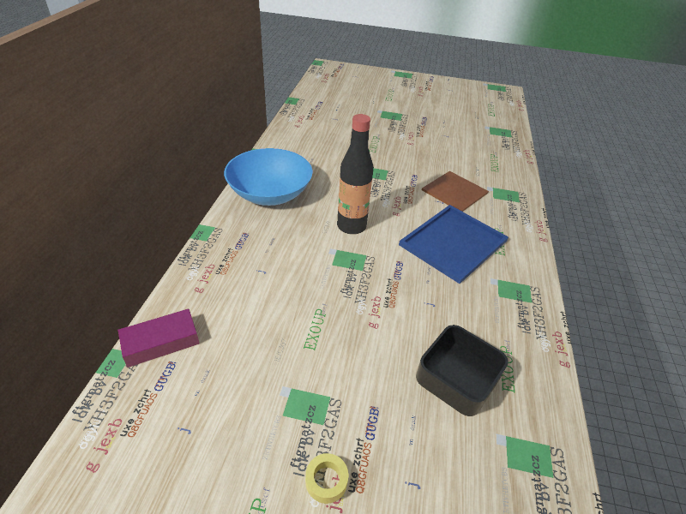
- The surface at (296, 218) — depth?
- 92.6 centimetres.
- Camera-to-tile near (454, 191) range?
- 101.6 centimetres.
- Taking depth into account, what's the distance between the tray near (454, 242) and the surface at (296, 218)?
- 31.8 centimetres.
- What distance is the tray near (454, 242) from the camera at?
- 89.3 centimetres.
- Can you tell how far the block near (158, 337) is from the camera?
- 66.4 centimetres.
